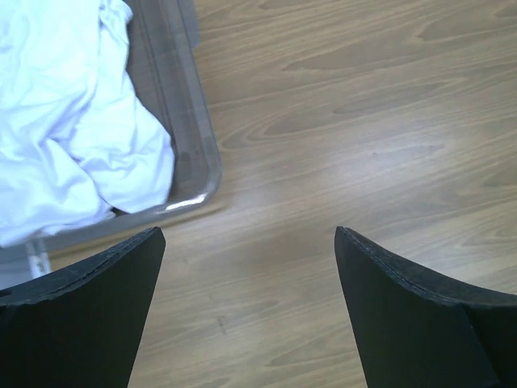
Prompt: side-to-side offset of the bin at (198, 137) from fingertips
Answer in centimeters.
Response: left 6.0

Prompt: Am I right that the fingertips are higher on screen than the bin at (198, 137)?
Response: no

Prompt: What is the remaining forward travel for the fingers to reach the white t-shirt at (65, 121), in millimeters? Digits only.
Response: 236

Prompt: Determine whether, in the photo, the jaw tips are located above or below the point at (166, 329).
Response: above

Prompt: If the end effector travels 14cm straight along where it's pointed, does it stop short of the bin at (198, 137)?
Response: yes

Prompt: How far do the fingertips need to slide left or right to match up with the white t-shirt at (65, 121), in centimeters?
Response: left 23.5

